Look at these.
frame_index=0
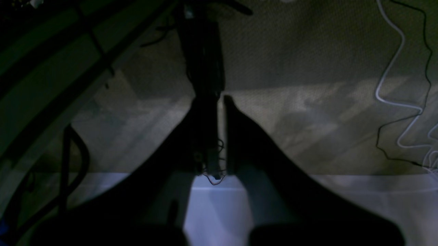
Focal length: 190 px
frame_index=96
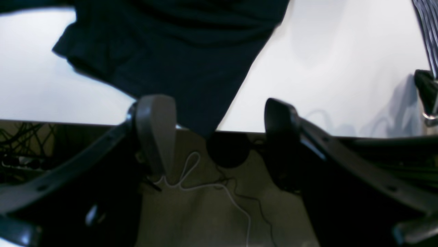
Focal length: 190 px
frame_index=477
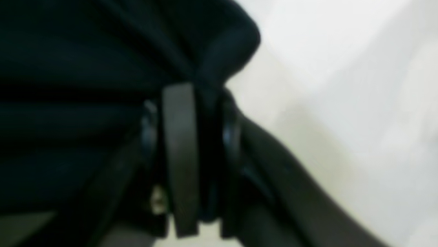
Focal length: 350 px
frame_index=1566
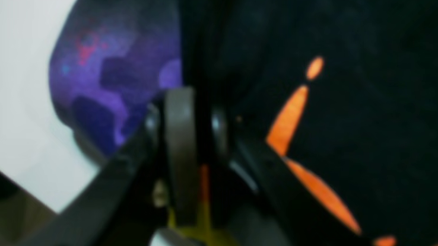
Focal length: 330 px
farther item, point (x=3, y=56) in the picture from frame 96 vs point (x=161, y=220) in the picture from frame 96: Point (x=161, y=220) in the picture from frame 96
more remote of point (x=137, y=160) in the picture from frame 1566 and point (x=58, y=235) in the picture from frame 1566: Point (x=137, y=160) in the picture from frame 1566
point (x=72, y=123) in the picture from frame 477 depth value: 5.5 in
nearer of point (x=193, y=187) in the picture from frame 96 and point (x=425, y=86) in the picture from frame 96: Point (x=425, y=86) in the picture from frame 96
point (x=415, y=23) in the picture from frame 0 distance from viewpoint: 20.0 in
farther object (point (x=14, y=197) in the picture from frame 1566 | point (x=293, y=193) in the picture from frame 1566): Point (x=14, y=197) in the picture from frame 1566
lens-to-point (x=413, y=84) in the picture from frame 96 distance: 11.2 in
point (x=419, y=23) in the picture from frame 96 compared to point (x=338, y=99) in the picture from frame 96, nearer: Point (x=338, y=99) in the picture from frame 96
